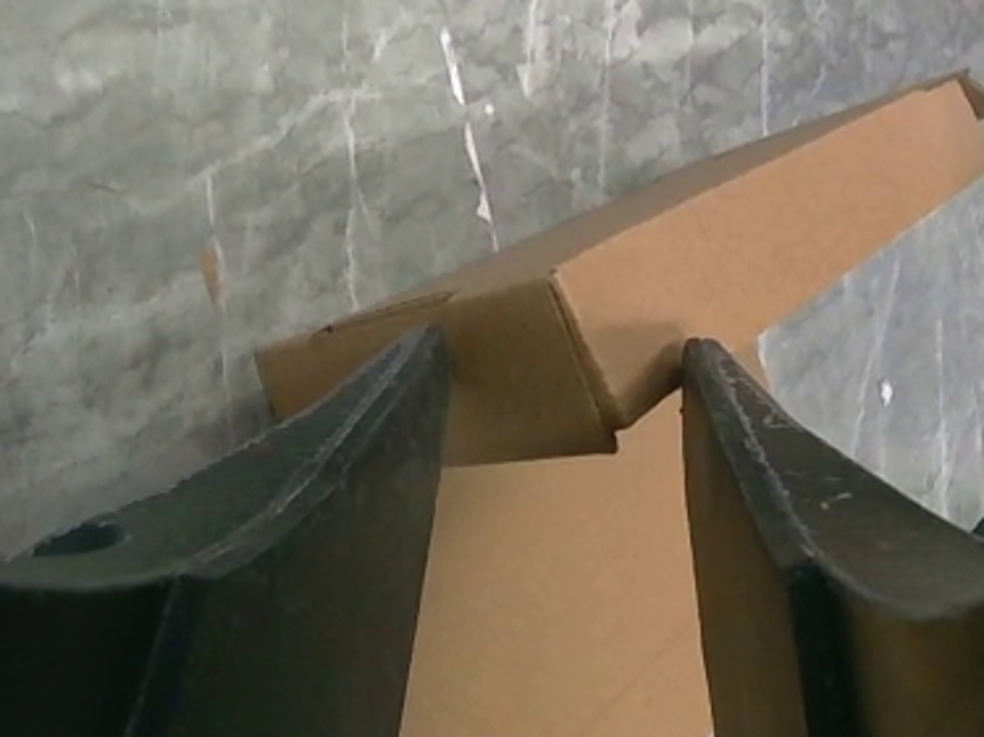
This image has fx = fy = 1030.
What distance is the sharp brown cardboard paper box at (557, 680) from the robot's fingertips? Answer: ~123 millimeters
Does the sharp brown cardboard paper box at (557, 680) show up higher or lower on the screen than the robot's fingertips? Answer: lower
